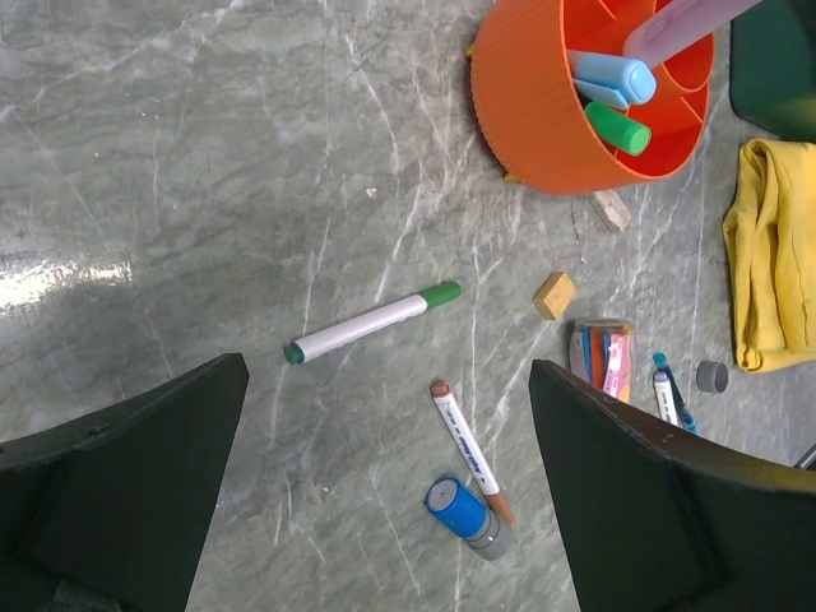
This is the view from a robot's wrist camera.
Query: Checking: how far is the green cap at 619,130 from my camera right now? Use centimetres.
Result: ~26.2 centimetres
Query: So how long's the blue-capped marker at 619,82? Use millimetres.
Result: ~43 millimetres
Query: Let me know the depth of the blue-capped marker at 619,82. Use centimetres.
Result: ~23.4 centimetres
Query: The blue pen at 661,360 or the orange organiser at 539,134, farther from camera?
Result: the blue pen
